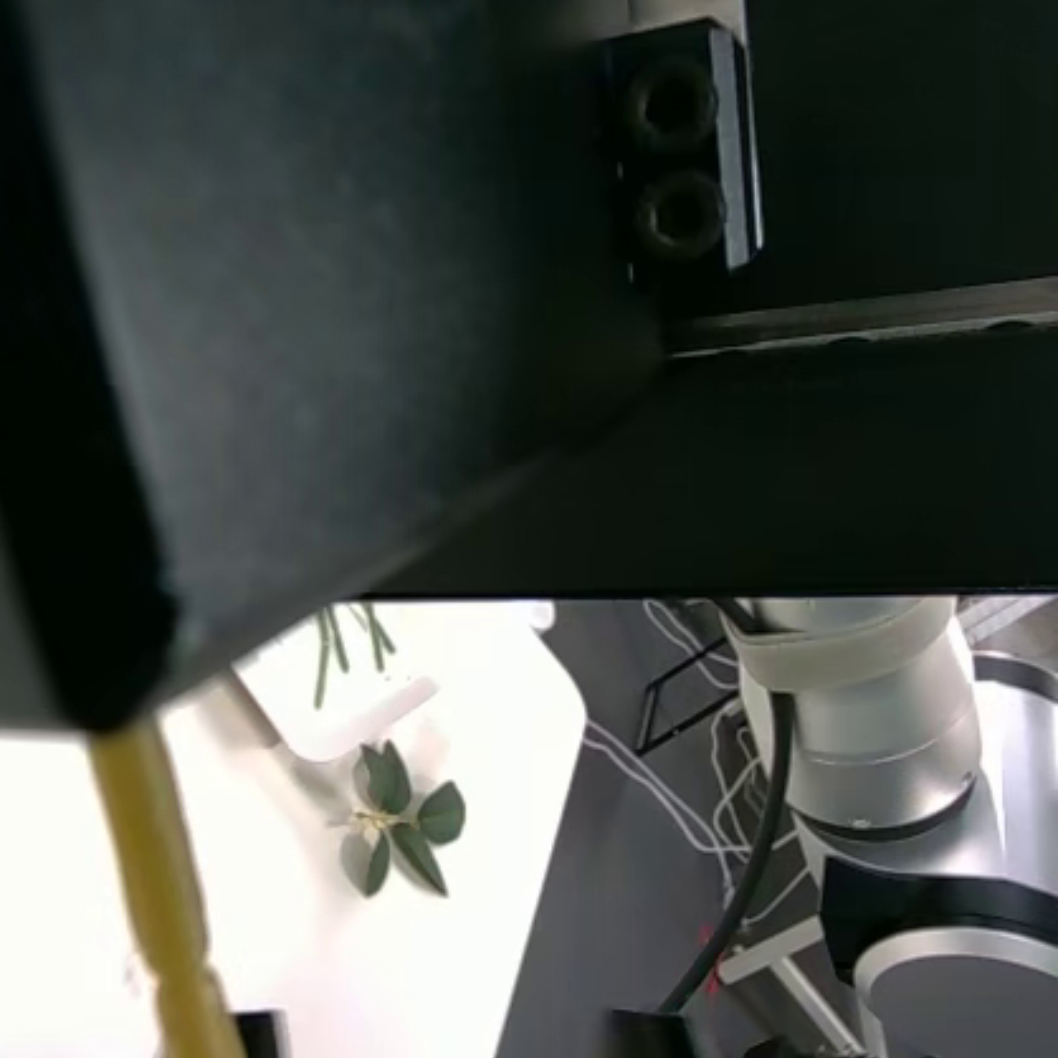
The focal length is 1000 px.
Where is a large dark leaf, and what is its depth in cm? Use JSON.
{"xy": [444, 813], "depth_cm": 70.0}
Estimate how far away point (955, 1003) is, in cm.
37.5
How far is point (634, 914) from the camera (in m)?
2.528
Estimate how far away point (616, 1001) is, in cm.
222.8
